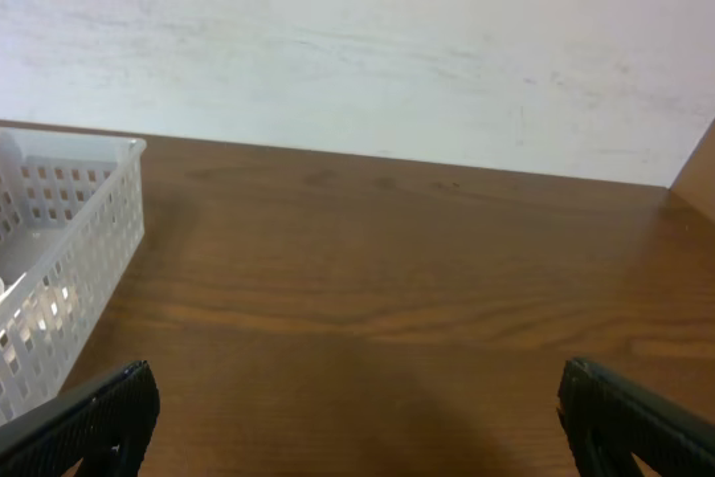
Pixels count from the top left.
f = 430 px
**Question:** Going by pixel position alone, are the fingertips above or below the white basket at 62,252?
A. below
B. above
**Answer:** A. below

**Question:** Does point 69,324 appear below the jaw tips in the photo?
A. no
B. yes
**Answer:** A. no

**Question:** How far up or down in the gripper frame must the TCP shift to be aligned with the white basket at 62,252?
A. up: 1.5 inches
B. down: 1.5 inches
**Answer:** B. down: 1.5 inches

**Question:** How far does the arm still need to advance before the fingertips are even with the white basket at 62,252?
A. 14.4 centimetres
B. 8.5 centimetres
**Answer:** A. 14.4 centimetres

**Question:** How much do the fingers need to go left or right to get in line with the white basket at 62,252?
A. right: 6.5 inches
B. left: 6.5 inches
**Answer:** B. left: 6.5 inches

